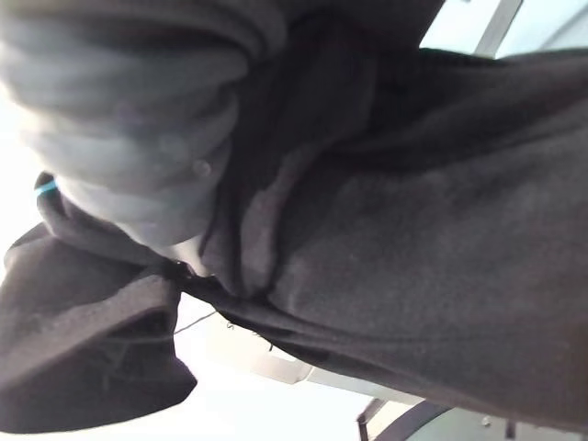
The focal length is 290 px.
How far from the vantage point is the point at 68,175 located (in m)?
0.080

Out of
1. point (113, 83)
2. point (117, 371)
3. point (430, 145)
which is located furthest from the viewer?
point (117, 371)

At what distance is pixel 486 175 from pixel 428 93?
0.027 meters

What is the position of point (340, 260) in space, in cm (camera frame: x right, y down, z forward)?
(1.8, 0.8, 8.5)

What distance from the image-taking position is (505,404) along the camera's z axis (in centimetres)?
8.9

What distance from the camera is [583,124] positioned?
0.066 m

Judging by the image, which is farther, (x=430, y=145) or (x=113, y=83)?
(x=430, y=145)

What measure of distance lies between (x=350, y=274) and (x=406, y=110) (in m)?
0.050

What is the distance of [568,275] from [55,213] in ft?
0.519

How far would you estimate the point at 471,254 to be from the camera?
83 mm

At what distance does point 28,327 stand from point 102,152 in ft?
0.244

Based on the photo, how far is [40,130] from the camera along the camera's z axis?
2.85 inches

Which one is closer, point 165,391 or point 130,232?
point 130,232

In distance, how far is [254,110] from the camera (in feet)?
0.254

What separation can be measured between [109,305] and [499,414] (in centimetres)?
13.4

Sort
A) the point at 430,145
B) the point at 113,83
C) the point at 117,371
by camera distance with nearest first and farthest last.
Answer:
the point at 113,83
the point at 430,145
the point at 117,371

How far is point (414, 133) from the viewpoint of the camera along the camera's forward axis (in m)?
0.084

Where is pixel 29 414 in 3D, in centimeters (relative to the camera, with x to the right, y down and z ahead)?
(-9.1, 6.6, 10.5)

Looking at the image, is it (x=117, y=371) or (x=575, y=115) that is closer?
(x=575, y=115)

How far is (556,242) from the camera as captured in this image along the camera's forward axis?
73 mm

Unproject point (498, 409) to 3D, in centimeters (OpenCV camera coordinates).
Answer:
(6.9, 5.5, 9.0)

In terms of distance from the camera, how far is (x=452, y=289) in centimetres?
8.6

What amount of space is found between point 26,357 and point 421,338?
0.129 meters
